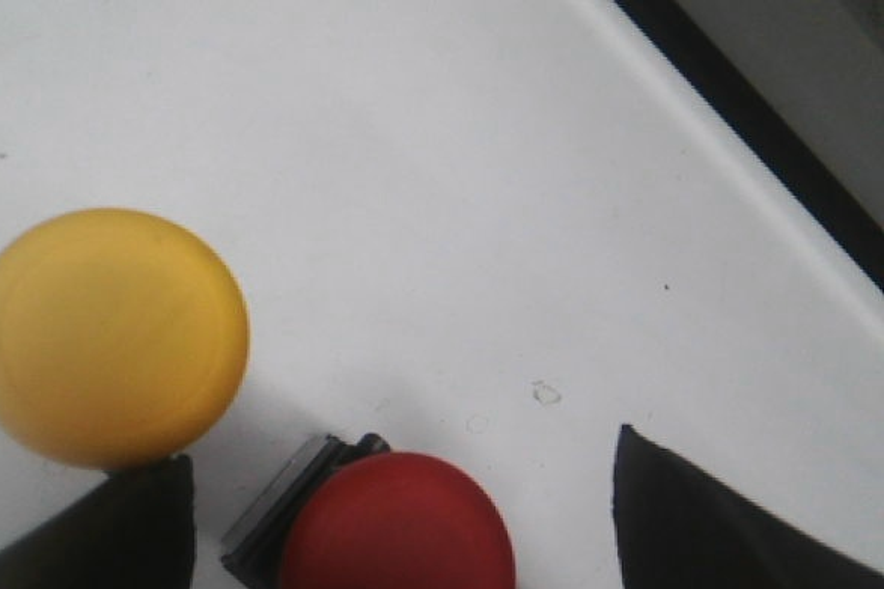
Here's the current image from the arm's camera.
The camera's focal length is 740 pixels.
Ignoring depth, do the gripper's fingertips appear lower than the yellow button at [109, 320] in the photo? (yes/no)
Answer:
Yes
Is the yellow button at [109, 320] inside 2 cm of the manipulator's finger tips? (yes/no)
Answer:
No
